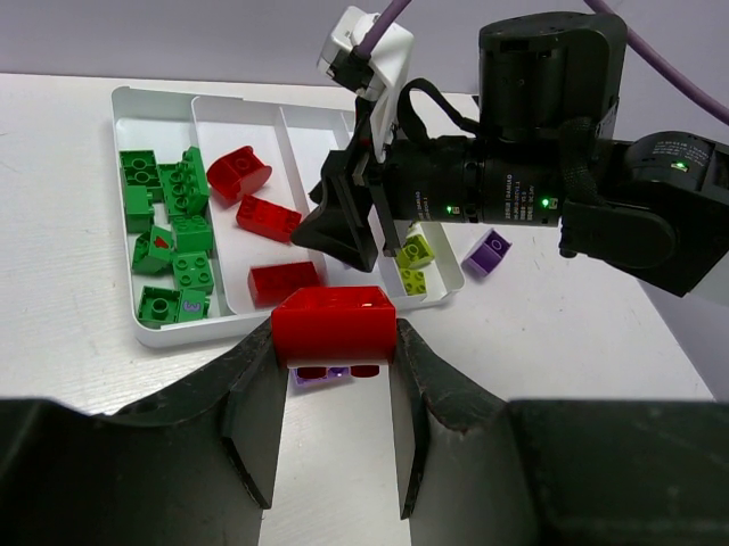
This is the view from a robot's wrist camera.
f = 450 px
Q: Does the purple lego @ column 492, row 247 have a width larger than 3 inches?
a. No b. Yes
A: a. No
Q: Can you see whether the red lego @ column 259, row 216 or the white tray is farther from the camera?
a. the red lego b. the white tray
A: b. the white tray
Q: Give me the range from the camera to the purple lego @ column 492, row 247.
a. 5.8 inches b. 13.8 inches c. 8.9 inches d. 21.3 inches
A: d. 21.3 inches
